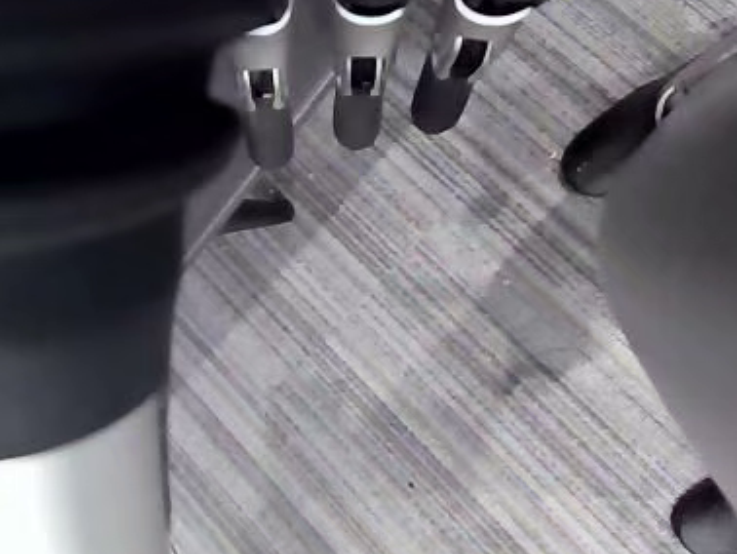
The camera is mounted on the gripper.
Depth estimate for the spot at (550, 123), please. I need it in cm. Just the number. 61.1
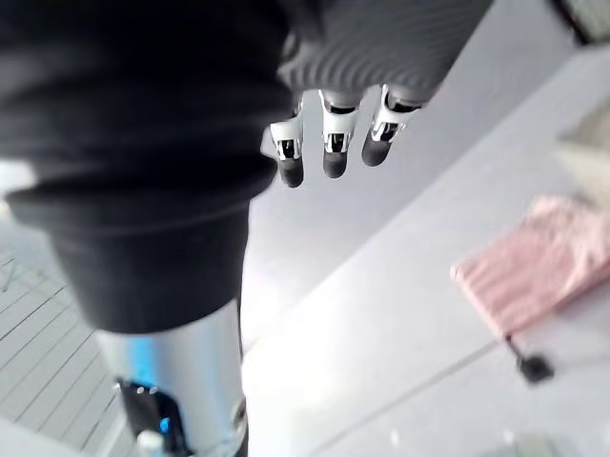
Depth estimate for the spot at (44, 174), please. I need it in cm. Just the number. 9.8
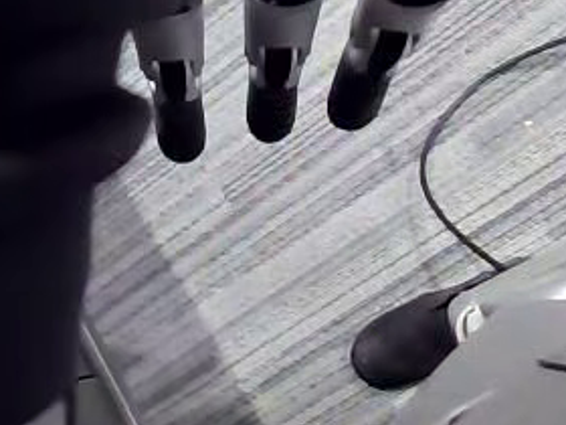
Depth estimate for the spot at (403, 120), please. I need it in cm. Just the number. 62.9
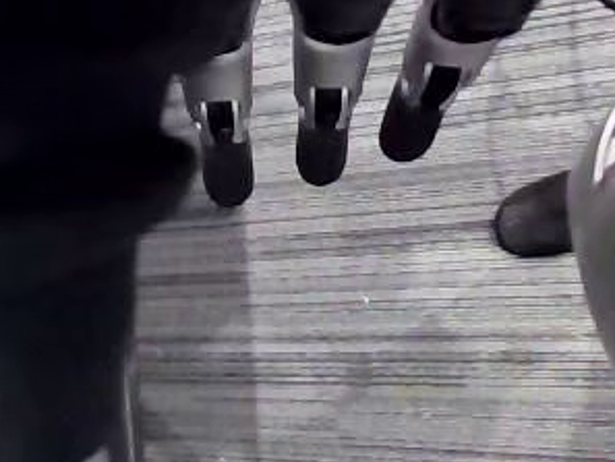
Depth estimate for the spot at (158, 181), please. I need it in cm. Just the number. 6.4
